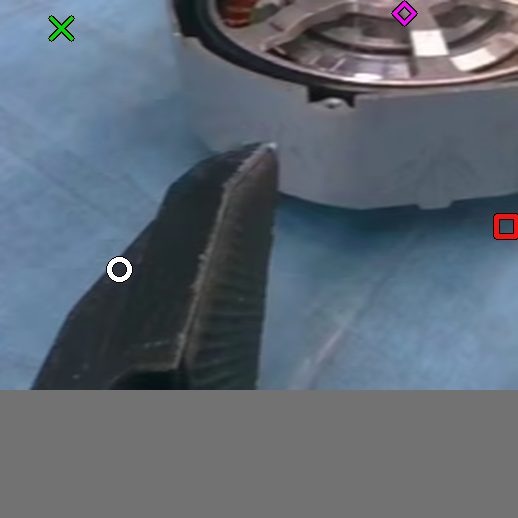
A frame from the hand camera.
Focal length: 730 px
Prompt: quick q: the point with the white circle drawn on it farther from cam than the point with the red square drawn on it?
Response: No.

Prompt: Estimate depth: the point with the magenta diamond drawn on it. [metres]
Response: Approximately 0.136 m.

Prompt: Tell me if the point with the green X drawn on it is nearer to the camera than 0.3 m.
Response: Yes.

